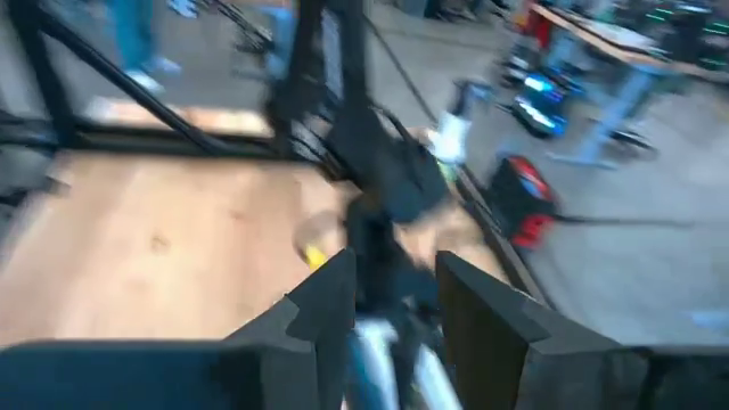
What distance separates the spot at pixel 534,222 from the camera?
approximately 2.06 meters
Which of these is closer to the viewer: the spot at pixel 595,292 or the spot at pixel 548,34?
the spot at pixel 595,292
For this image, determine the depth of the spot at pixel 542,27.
approximately 4.16 meters
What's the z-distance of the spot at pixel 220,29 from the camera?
approximately 3.72 meters
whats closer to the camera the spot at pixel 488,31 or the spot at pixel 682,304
the spot at pixel 682,304
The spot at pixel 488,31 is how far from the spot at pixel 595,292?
approximately 5.17 meters
